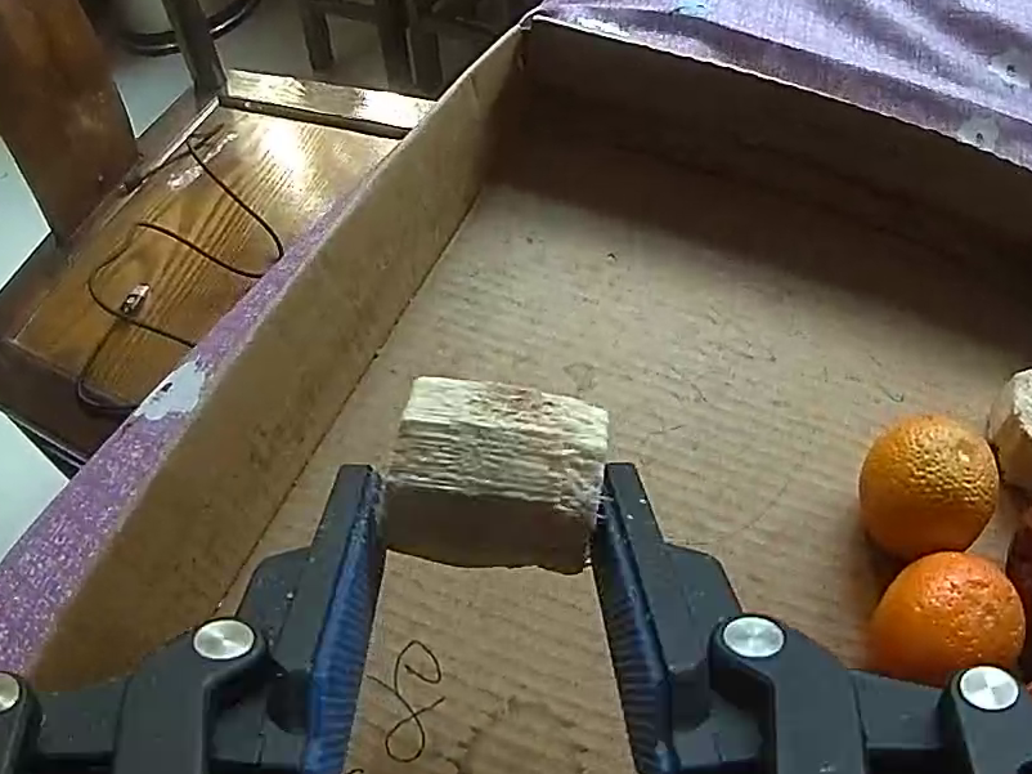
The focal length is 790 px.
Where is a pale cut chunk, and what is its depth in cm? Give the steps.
Position in the image: (493, 471)
Edges: (390, 463), (598, 490)
Size in pixels = sqrt((598 - 390)**2 + (490 - 463)**2) = 210 px
Physical size ~ 2.9 cm
Distance = focal length * physical size / size in pixels = 790 * 2.9 / 210 = 10.9 cm
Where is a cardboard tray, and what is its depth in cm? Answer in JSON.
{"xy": [744, 263], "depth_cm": 21.7}
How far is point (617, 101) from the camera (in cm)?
23.6
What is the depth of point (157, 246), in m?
0.613
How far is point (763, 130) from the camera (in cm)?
22.4
